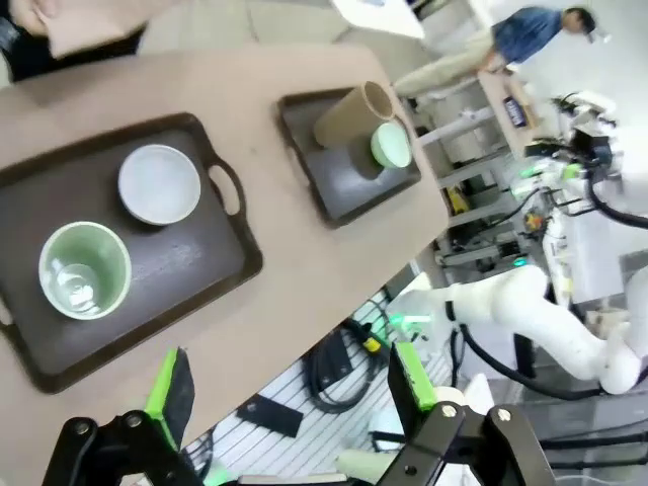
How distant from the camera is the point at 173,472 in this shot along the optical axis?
0.07m

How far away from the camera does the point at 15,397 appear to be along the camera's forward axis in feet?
1.03

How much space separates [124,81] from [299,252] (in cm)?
42.7

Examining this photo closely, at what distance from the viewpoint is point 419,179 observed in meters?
0.93

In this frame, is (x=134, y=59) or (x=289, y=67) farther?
(x=289, y=67)

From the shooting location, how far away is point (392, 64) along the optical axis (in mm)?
2883

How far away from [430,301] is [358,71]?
2.178ft

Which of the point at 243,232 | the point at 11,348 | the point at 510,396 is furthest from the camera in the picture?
the point at 510,396

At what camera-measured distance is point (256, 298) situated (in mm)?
582

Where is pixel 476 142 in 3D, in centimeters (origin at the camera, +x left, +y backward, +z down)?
(-186.9, -390.0, -126.7)

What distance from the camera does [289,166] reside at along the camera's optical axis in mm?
685

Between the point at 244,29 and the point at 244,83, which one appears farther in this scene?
the point at 244,29

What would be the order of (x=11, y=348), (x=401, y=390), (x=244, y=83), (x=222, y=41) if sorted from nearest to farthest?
1. (x=401, y=390)
2. (x=11, y=348)
3. (x=244, y=83)
4. (x=222, y=41)

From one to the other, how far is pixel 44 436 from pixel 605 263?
2773 mm

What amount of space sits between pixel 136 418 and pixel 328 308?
58.7 centimetres

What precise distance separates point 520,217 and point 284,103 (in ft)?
6.57

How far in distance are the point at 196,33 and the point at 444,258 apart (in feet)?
7.14

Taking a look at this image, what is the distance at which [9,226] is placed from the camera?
1.153ft

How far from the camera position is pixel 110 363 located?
41.1 cm

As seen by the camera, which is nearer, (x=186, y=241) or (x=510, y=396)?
(x=186, y=241)

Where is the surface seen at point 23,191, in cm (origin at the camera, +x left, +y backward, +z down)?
(38.5, -37.1, -7.7)

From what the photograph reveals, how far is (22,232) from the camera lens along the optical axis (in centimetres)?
36.3

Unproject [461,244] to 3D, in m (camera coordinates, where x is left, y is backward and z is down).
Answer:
(-1.030, -2.484, -0.043)
